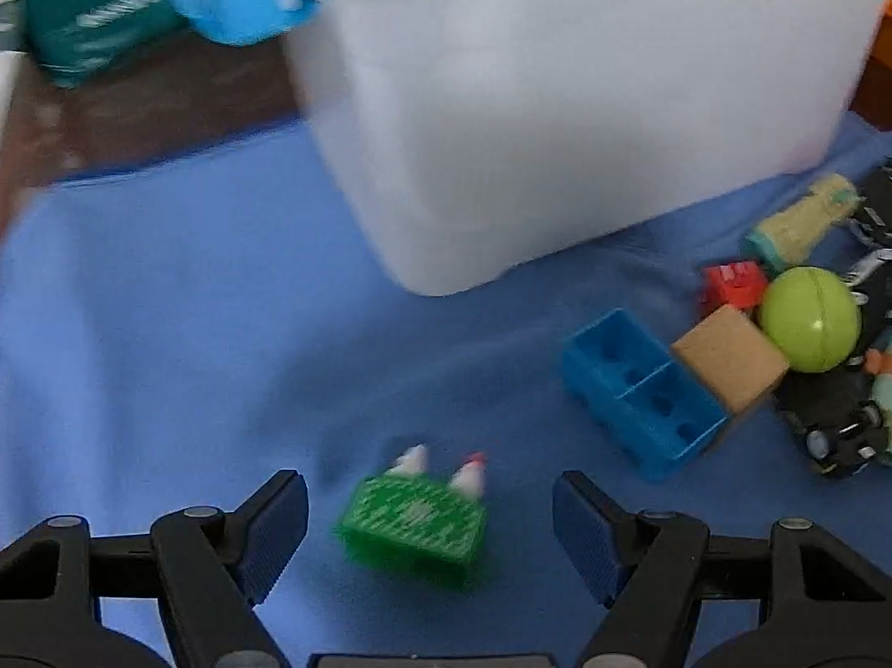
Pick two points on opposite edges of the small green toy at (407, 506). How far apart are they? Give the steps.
Actual span: about 3.5 cm
Opposite edges: (352, 493), (485, 526)
Apparent span = sqrt((485 - 352)^2 + (526 - 493)^2) = 137 px
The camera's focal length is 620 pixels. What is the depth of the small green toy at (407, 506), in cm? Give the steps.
Depth = focal length * actual span / apparent span = 620 * 3.5 / 137 = 15.8 cm
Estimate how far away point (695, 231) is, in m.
0.237
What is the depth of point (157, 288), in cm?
23.6
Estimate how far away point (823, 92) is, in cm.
21.7
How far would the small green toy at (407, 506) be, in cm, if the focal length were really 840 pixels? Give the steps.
Depth = focal length * actual span / apparent span = 840 * 3.5 / 137 = 21.5 cm
